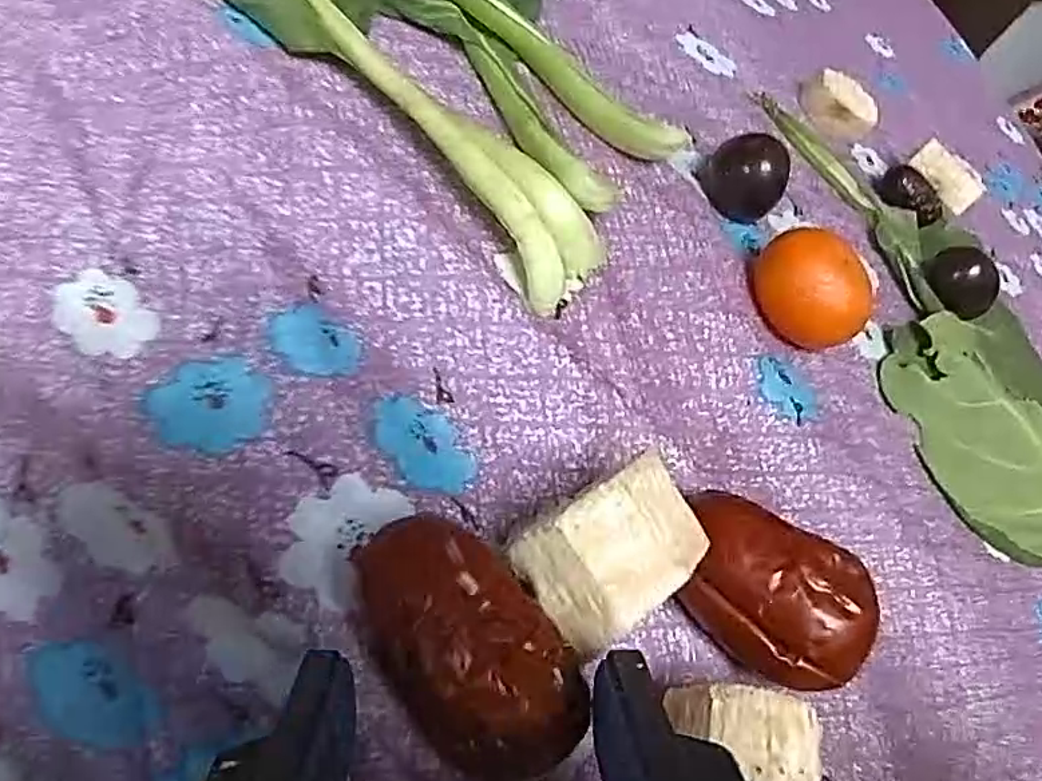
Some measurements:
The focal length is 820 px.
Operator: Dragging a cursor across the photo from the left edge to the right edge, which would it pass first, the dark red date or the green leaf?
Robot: the dark red date
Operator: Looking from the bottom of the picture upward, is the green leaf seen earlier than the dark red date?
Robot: no
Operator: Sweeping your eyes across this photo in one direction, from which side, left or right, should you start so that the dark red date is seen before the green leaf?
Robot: left
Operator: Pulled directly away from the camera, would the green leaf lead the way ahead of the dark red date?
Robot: yes
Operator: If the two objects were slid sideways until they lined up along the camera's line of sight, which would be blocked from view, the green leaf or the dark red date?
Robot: the green leaf
